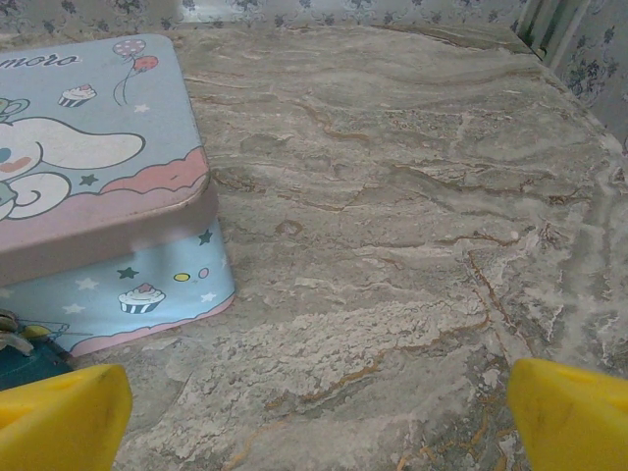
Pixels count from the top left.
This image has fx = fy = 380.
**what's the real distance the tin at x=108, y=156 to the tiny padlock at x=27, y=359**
7.9 centimeters

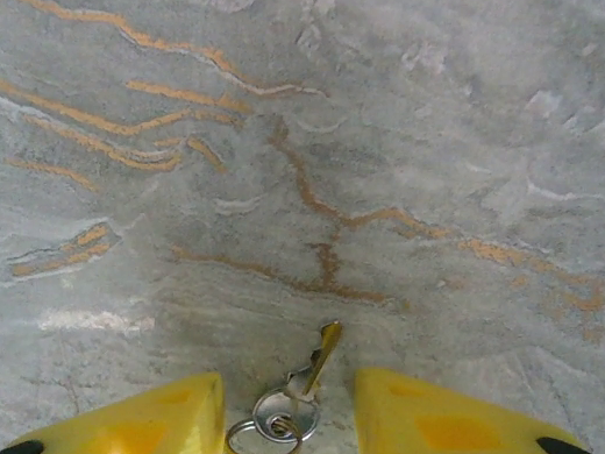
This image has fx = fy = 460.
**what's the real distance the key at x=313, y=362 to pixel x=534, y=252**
4.8 centimeters

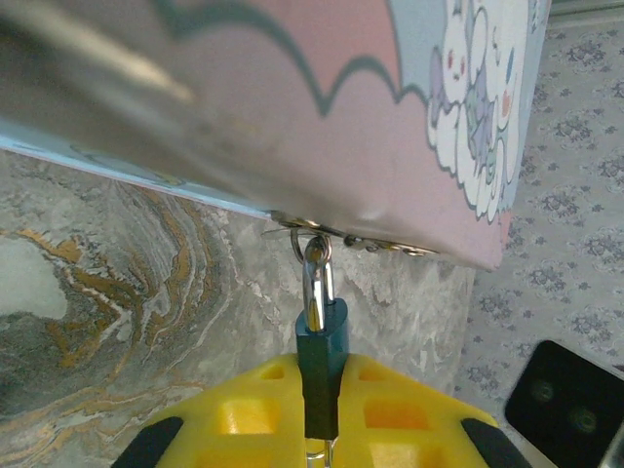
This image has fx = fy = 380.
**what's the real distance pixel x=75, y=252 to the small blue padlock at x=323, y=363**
6.0 centimeters

